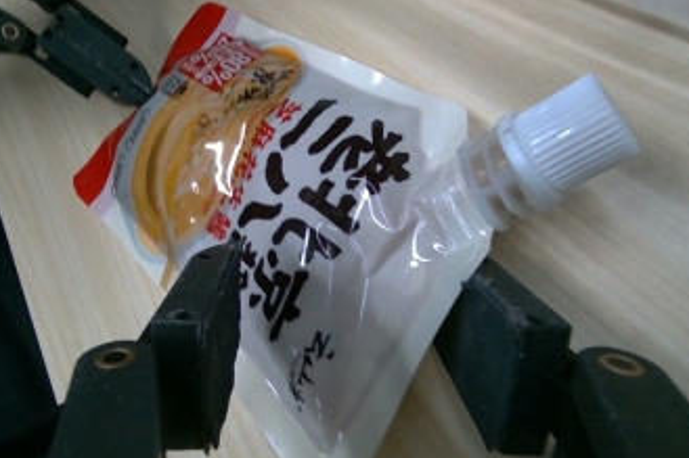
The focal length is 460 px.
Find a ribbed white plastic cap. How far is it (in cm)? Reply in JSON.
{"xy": [568, 139], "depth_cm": 8.5}
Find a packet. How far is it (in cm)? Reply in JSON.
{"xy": [281, 153], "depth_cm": 12.3}
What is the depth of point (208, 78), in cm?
15.1
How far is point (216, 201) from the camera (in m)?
0.131
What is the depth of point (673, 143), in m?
0.096
